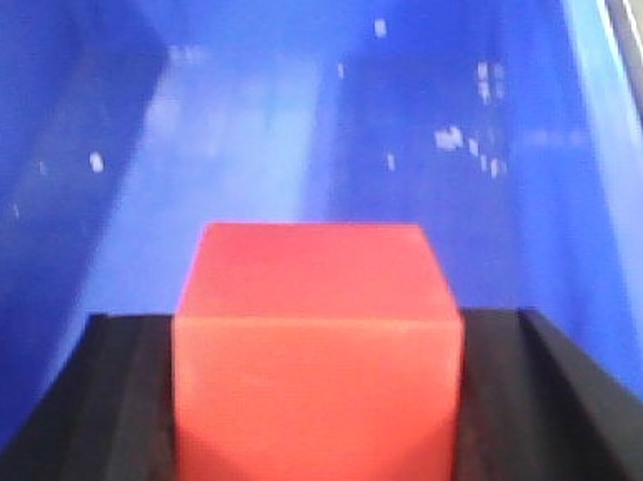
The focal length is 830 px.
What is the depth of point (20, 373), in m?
0.432
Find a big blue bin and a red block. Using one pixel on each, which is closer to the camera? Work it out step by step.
Big blue bin: at (132, 39), depth ≈ 63.4 cm
Red block: at (320, 332), depth ≈ 10.2 cm
Depths: 10.2 < 63.4
Answer: red block
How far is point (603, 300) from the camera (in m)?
0.280
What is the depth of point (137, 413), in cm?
9.9
